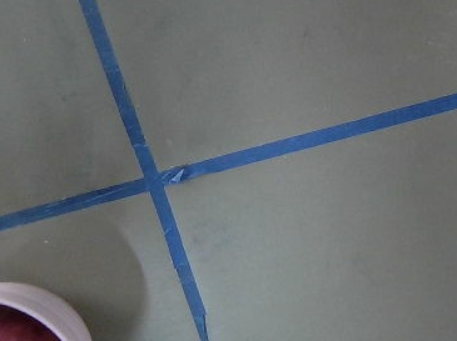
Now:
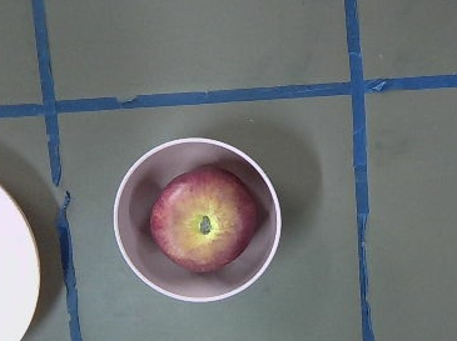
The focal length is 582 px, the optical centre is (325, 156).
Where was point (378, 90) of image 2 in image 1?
[178, 180]
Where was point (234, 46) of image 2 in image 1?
[1, 165]
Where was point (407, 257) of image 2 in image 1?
out of view
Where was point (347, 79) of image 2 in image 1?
[139, 175]
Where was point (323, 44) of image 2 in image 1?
[101, 141]
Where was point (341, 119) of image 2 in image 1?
[145, 220]
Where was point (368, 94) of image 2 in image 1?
[168, 187]
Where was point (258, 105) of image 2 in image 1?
[48, 223]
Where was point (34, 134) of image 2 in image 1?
out of view
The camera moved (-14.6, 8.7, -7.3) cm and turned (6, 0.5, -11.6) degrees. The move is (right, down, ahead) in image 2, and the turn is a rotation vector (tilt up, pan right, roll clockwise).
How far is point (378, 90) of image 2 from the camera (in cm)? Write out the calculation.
Same point in image 1: (178, 180)
Lens distortion: small
Without the rotation = (178, 180) rotated by (-6, -0.5, 11.6) degrees = (164, 210)
Parallax in x = 164 - 378 = -214 px
Pixels from centre = 164 - 325 = -161 px
Depth = (focal length * move right - pixels from centre * move ahead) / parallax = (582 * (-14.6) - (-161) * (-7.3)) / (-214) = (-8497.2 - 1175.3) / (-214) = -9672.5 / (-214) = 45.2 cm
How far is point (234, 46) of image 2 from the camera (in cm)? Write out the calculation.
Same point in image 1: (1, 165)
Lens distortion: small
Without the rotation = (1, 165) rotated by (-6, -0.5, 11.6) degrees = (-7, 160)
Parallax in x = -7 - 234 = -241 px
Pixels from centre = -7 - 325 = -332 px
Depth = (focal length * move right - pixels from centre * move ahead) / parallax = (582 * (-14.6) - (-332) * (-7.3)) / (-241) = (-8497.2 - 2423.6) / (-241) = -10920.8 / (-241) = 45.3 cm
